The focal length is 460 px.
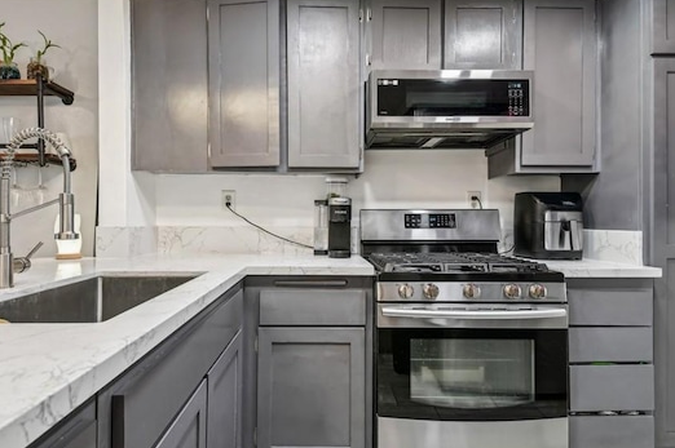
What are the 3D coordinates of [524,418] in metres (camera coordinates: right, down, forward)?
(0.74, 0.78, 1.85)

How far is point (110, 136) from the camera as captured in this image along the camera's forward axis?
2.21 metres

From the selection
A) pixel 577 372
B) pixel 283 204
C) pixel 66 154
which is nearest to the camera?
pixel 66 154

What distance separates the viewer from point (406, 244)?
8.14 ft

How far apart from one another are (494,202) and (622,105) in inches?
29.5

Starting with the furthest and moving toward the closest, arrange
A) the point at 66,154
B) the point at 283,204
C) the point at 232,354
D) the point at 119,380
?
1. the point at 283,204
2. the point at 232,354
3. the point at 66,154
4. the point at 119,380

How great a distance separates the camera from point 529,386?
1.87 metres

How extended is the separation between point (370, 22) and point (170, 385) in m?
1.97

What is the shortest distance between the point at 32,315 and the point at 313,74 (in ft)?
5.26

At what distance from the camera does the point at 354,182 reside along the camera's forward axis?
2572 millimetres

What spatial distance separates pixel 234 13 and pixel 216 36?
144 millimetres

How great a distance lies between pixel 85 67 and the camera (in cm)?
245

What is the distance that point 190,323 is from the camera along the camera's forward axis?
1.08 metres

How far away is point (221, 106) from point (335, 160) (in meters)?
0.62

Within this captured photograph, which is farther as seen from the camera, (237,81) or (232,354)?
(237,81)

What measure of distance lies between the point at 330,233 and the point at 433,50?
1.04 meters

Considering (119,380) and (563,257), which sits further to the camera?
(563,257)

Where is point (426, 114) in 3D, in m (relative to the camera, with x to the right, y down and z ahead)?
(0.40, -0.50, 2.12)

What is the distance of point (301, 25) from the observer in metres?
2.26

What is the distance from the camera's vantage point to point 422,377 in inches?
73.1

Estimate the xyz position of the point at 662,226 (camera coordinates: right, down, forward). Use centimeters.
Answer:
(140, 1, 203)

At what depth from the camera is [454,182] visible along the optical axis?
2.60 m
